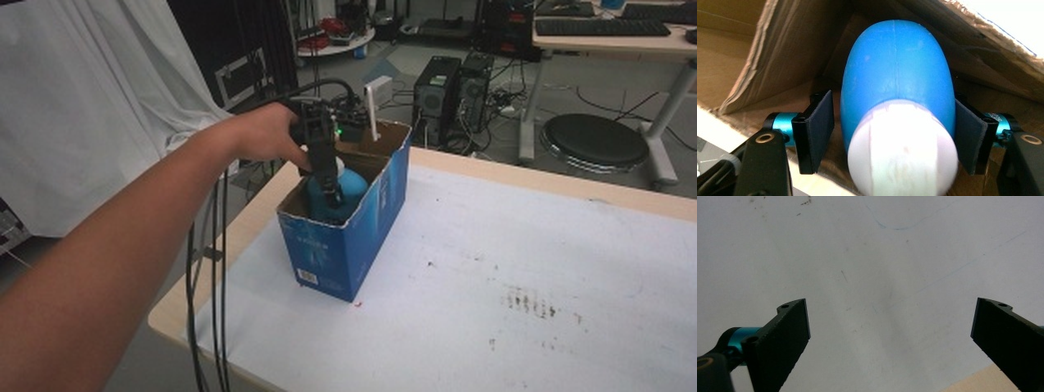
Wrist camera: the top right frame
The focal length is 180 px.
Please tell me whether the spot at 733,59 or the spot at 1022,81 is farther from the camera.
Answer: The spot at 733,59
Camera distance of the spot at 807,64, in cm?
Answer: 15.2 cm
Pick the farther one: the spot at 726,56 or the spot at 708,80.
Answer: The spot at 726,56
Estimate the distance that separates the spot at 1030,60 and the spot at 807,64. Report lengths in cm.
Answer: 14.4 cm
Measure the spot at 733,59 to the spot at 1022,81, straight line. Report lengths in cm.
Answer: 19.4 cm
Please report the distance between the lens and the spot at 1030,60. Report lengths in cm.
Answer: 7.0 cm
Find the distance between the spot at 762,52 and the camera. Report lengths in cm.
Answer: 8.0 cm
